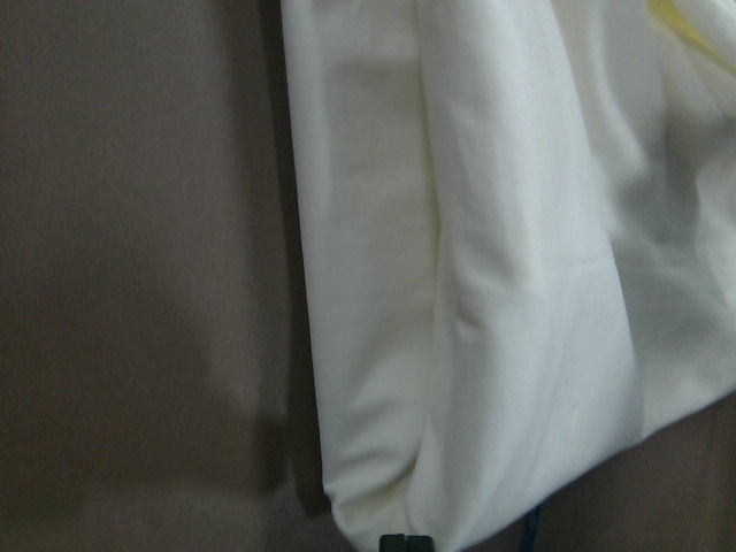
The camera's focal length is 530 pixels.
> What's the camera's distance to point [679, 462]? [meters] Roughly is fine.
Roughly 0.33 m from the viewpoint.
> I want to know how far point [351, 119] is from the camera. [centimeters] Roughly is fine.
Approximately 18 cm.
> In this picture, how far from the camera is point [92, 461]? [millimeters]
It's 145 mm away.
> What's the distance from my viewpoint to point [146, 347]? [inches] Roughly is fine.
That's 6 in.
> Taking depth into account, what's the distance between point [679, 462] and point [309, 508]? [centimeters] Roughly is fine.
Approximately 26 cm.
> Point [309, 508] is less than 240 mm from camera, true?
Yes
